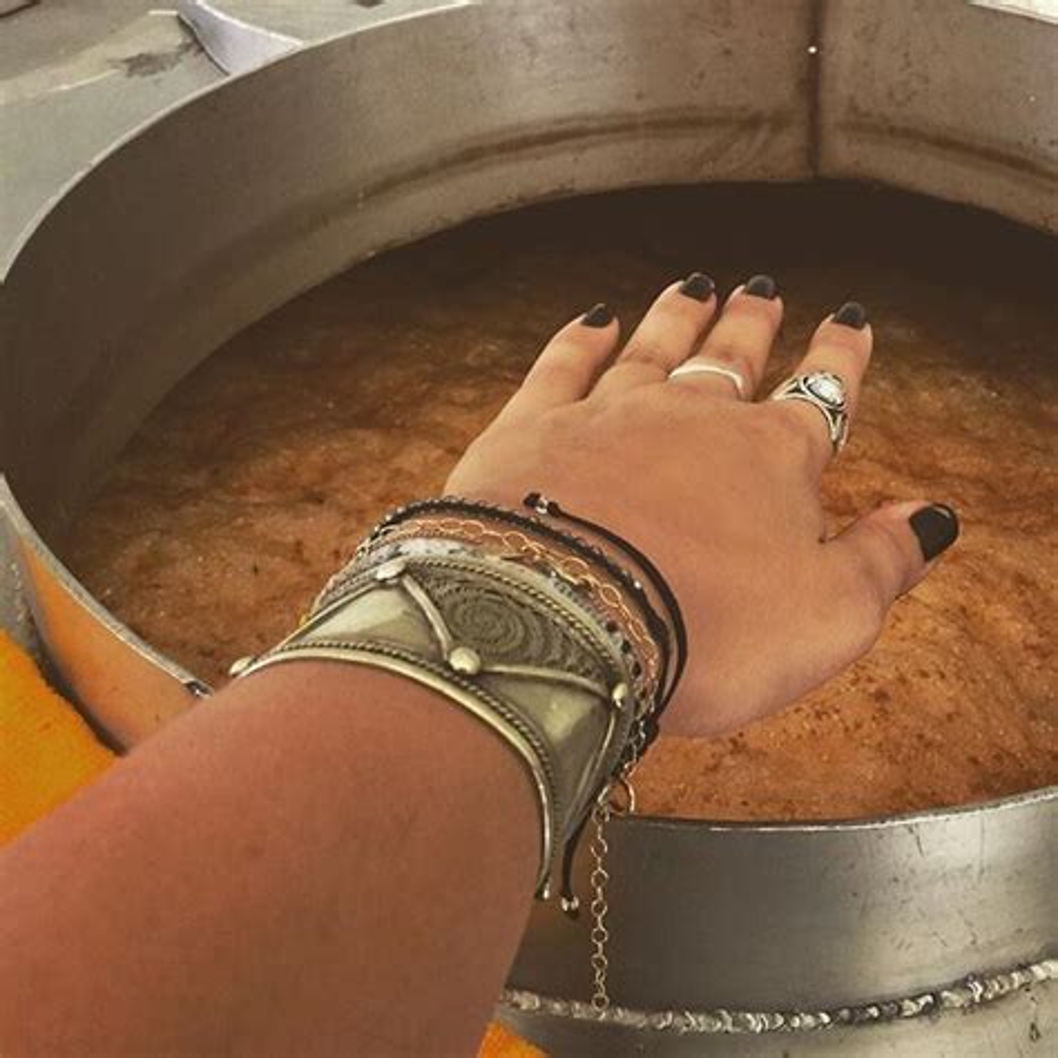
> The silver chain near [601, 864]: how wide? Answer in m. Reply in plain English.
My estimate is 0.003 metres.
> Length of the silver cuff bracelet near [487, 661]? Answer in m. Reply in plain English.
About 0.060 metres.
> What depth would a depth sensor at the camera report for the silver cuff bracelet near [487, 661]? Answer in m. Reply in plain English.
0.396 metres.
